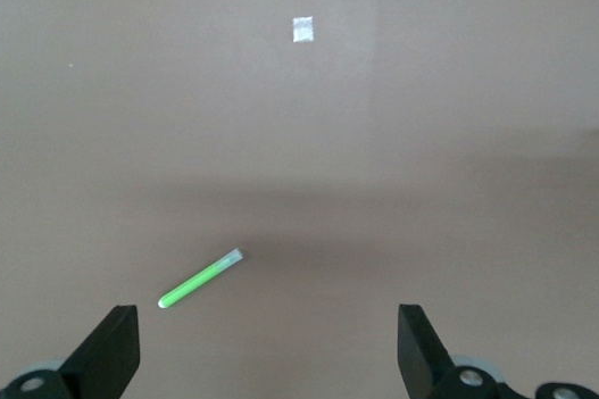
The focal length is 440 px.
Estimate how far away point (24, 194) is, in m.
0.592
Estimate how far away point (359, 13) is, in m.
0.549
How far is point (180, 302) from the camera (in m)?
0.606
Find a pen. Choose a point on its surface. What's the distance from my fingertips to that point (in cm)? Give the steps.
Where the fingertips would meet: pixel (269, 314), depth ≈ 16.4 cm
Pen: pixel (200, 279), depth ≈ 59.1 cm
Forward = object depth - fingertip depth = 59.1 - 16.4 = 42.7 cm
Right of the fingertips ≈ -11.9 cm
Down from the fingertips ≈ 11.4 cm
Distance = √(forward² + right² + down²) = √(42.7² + (-11.9)² + 11.4²) = 45.8 cm
